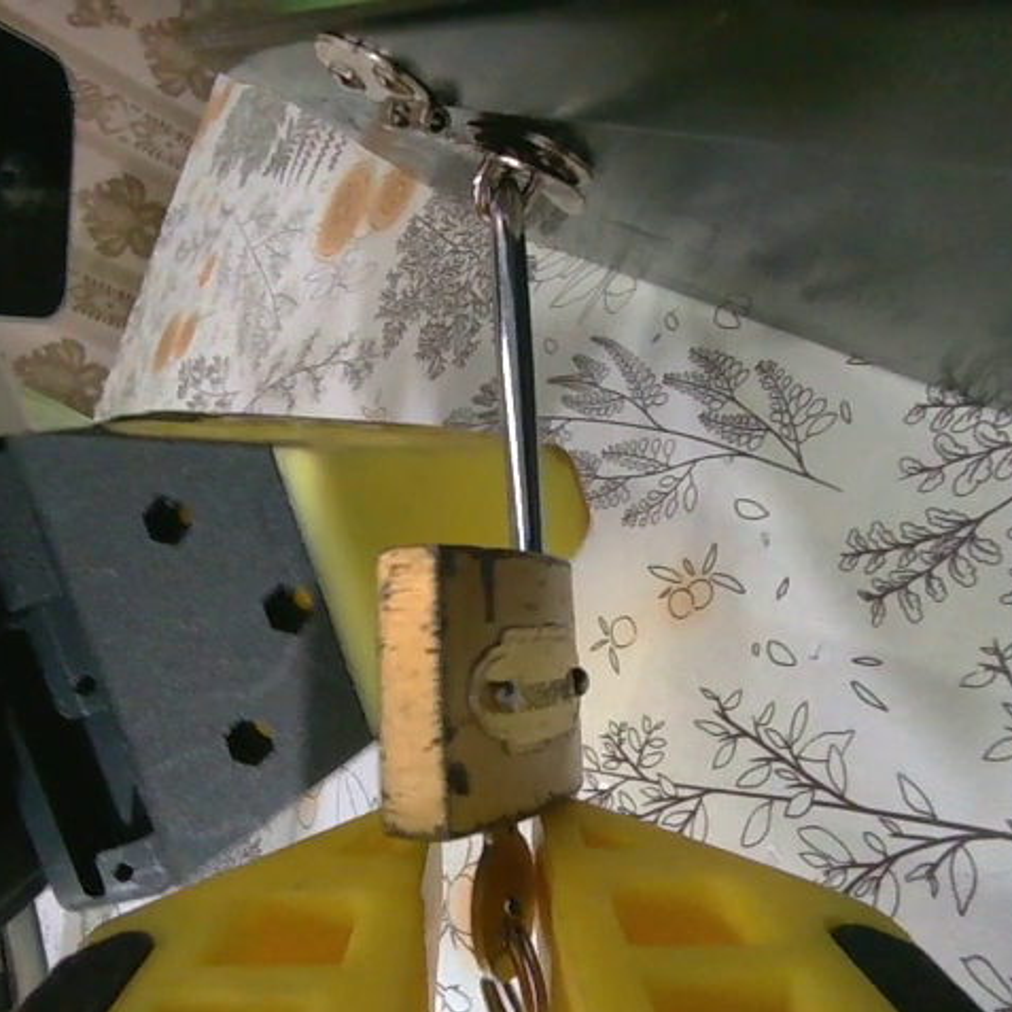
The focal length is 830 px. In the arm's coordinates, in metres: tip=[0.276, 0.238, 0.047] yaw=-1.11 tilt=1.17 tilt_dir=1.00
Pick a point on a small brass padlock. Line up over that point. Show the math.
Small brass padlock: pixel (478, 690)
Where the gripper would land: (696, 841)
Gap right in the picture ≈ 0.021 m, ignoring height (the point only appears left of the landing spot because of the viewpoint)
Gap up in the picture ≈ 0.007 m
Picture right, in the arm's axes = (cos(yaw), sin(yaw)) = (cos(-1.11), sin(-1.11)) = (0.445, -0.896)
Picture up, in the arm's axes = (-sin(yaw), cos(yaw)) = (0.896, 0.445)
Move = gap right × picture right + gap up × picture up = 0.021 × (0.445, -0.896) + 0.007 × (0.896, 0.445) = (0.016, -0.016) m
Target = tip + move = (0.276, 0.238) + (0.016, -0.016) = (0.292, 0.222) m
Distance to move = √(0.016² + (-0.016)²) = 0.023 m
Lined up to begin with (within 0.02 m)? 0.023 ≥ 0.02, so no
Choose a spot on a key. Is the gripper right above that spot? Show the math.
Key: pixel (510, 902)
Where the gripper would land: (696, 841)
Gap right in the picture ≈ 0.004 m
Gap up in the picture ≈ -0.009 m
Picture right, in the arm's axes = (cos(yaw), sin(yaw)) = (cos(-1.11), sin(-1.11)) = (0.445, -0.896)
Picture up, in the arm's axes = (-sin(yaw), cos(yaw)) = (0.896, 0.445)
Move = gap right × picture right + gap up × picture up = 0.004 × (0.445, -0.896) + (-0.009) × (0.896, 0.445) = (-0.006, -0.008) m
Target = tip + move = (0.276, 0.238) + (-0.006, -0.008) = (0.270, 0.230) m
Distance to move = √((-0.006)² + (-0.008)²) = 0.010 m
Lined up (within 0.02 m)? 0.010 < 0.02, so yes
